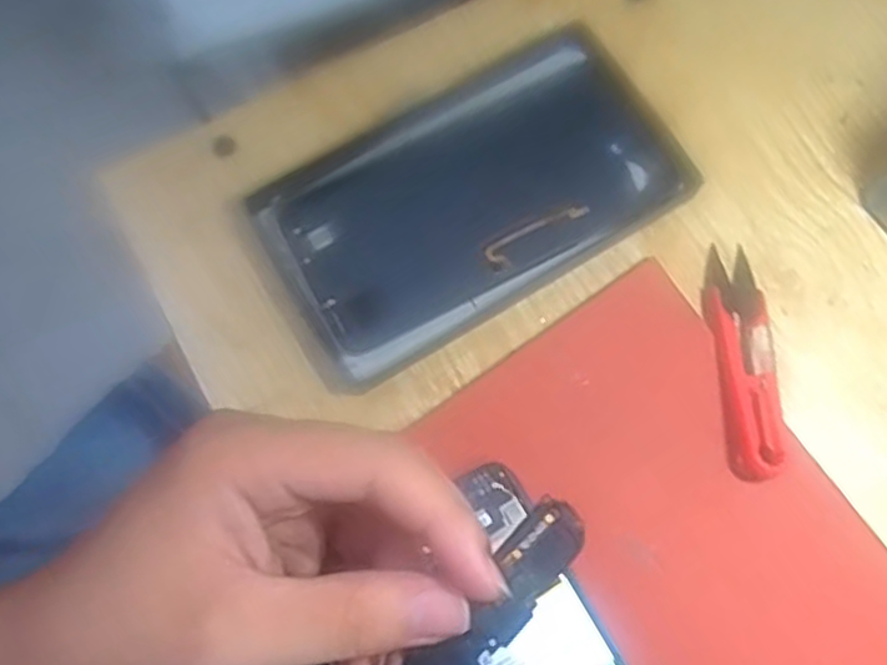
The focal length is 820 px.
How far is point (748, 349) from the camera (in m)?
0.338
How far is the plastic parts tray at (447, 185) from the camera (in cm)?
35.9
